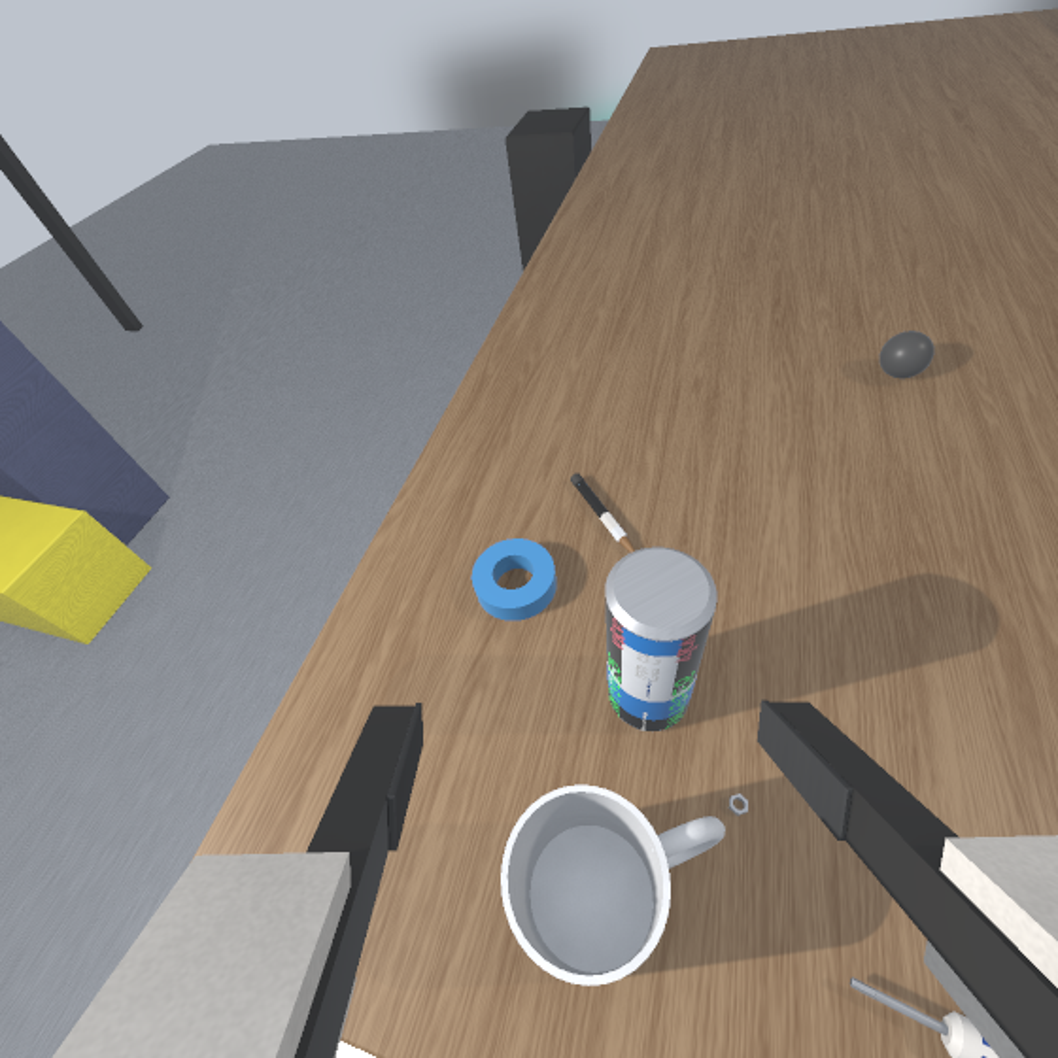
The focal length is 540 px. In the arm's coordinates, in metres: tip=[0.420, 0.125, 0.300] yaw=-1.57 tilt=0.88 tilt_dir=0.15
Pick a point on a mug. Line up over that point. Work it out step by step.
Mug: at (594, 881)
Where the gripper would land if lowered vertically: (607, 869)
Error right in the picture ≈ -0.008 m
Error up in the picture ≈ -0.005 m
Picture right, in the arm's axes = (cos(yaw), sin(yaw)) = (cos(-1.57), sin(-1.57)) = (0.001, -1.000)
Picture up, in the arm's axes = (-sin(yaw), cos(yaw)) = (1.000, 0.001)
Move = error right × picture right + error up × picture up = -0.008 × (0.001, -1.000) + (-0.005) × (1.000, 0.001) = (-0.005, 0.008) m
Target = tip + move = (0.420, 0.125) + (-0.005, 0.008) = (0.415, 0.133) m
Distance to move = √((-0.005)² + 0.008²) = 0.009 m
Lined up before moving (within 0.02 m)? 0.009 < 0.02, so yes
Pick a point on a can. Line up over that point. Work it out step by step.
Can: at (656, 633)
Where the gripper would land if lowered vertically: (607, 869)
Error right in the picture ≈ 0.032 m
Error up in the picture ≈ 0.077 m
Picture right, in the arm's axes = (cos(yaw), sin(yaw)) = (cos(-1.57), sin(-1.57)) = (0.001, -1.000)
Picture up, in the arm's axes = (-sin(yaw), cos(yaw)) = (1.000, 0.001)
Move = error right × picture right + error up × picture up = 0.032 × (0.001, -1.000) + 0.077 × (1.000, 0.001) = (0.077, -0.032) m
Target = tip + move = (0.420, 0.125) + (0.077, -0.032) = (0.497, 0.093) m
Distance to move = √(0.077² + (-0.032)²) = 0.083 m
Lined up before moving (within 0.02 m)? 0.083 ≥ 0.02, so no
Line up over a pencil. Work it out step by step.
Pencil: at (601, 512)
Where the gripper would land if lowered vertically: (607, 869)
Error right in the picture ≈ 0.023 m
Error up in the picture ≈ 0.254 m
Picture right, in the arm's axes = (cos(yaw), sin(yaw)) = (cos(-1.57), sin(-1.57)) = (0.001, -1.000)
Picture up, in the arm's axes = (-sin(yaw), cos(yaw)) = (1.000, 0.001)
Move = error right × picture right + error up × picture up = 0.023 × (0.001, -1.000) + 0.254 × (1.000, 0.001) = (0.254, -0.023) m
Target = tip + move = (0.420, 0.125) + (0.254, -0.023) = (0.674, 0.102) m
Distance to move = √(0.254² + (-0.023)²) = 0.255 m
Lined up before moving (within 0.02 m)? 0.255 ≥ 0.02, so no
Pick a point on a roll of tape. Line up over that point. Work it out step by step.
Roll of tape: at (511, 560)
Where the gripper would land if lowered vertically: (607, 869)
Error right in the picture ≈ -0.053 m
Error up in the picture ≈ 0.212 m
Picture right, in the arm's axes = (cos(yaw), sin(yaw)) = (cos(-1.57), sin(-1.57)) = (0.001, -1.000)
Picture up, in the arm's axes = (-sin(yaw), cos(yaw)) = (1.000, 0.001)
Move = error right × picture right + error up × picture up = -0.053 × (0.001, -1.000) + 0.212 × (1.000, 0.001) = (0.212, 0.053) m
Target = tip + move = (0.420, 0.125) + (0.212, 0.053) = (0.632, 0.178) m
Distance to move = √(0.212² + 0.053²) = 0.219 m
Lined up before moving (within 0.02 m)? 0.219 ≥ 0.02, so no
